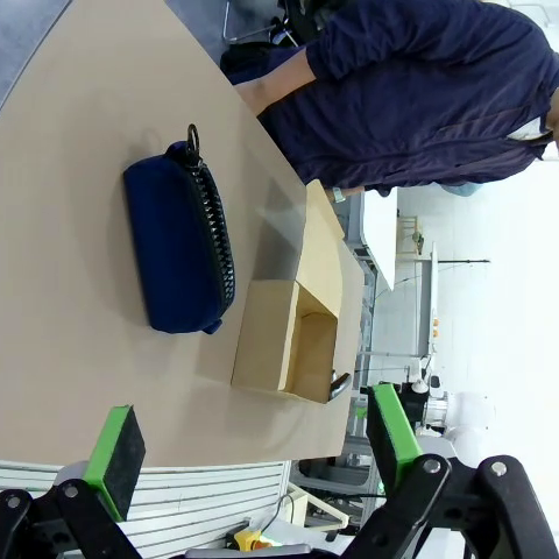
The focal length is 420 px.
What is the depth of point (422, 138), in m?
0.77
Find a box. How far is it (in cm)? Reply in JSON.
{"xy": [287, 338], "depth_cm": 65.0}
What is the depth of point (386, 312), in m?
4.32
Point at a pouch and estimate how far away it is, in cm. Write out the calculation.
Location: (178, 243)
Endpoints: (164, 153), (197, 331)
Size in pixels = √((197 - 164)² + (331 - 153)²) = 181 px
Physical size ≈ 20.5 cm
Depth = focal length · physical size / size in pixels = 420 · 20.5 / 181 = 47.6 cm
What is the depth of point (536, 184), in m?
4.00
